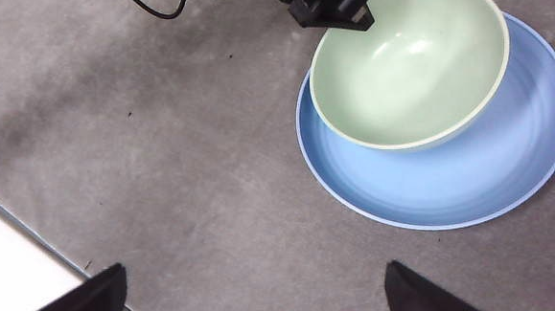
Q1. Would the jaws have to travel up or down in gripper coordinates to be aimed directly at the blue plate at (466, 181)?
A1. Down.

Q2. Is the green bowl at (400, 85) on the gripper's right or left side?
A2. Right.

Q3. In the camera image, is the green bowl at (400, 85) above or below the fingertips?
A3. Above.

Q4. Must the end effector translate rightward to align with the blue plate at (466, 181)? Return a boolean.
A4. True

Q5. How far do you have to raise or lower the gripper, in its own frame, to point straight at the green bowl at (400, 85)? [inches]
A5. Up: 0.4 inches.

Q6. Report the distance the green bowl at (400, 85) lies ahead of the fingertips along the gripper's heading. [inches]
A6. 10.2 inches.

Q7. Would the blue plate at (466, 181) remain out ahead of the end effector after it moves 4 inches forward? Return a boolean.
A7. True

